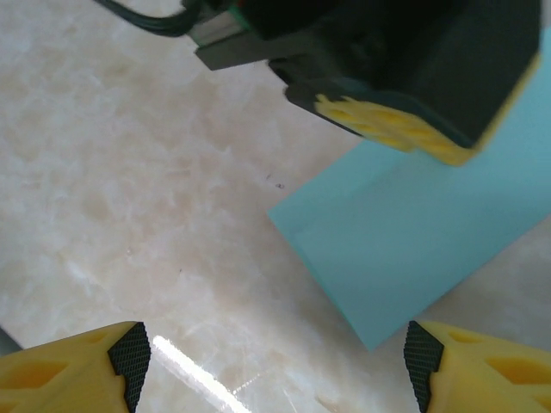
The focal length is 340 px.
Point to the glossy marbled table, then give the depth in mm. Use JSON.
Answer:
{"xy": [129, 173], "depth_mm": 237}

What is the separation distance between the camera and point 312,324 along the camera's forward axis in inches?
7.43

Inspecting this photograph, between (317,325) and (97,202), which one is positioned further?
(97,202)

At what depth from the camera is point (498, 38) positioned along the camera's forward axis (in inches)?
3.20

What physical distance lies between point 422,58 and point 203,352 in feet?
0.605

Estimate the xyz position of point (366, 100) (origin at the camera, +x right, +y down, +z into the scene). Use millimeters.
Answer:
(22, -27, 83)

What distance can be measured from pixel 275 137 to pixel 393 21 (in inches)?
5.86

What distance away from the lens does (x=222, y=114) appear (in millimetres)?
234

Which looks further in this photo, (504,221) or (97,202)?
(97,202)

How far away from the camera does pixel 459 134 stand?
0.086 meters

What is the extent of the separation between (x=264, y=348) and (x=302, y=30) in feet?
0.551

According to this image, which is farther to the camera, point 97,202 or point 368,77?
point 97,202

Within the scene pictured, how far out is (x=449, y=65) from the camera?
0.248 feet

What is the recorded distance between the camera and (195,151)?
0.231m

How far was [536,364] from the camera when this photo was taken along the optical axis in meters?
0.068

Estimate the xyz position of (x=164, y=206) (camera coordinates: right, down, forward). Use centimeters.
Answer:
(-7.4, -0.3, 22.5)

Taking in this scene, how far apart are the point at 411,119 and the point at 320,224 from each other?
12.2 centimetres

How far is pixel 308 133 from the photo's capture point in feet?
0.715
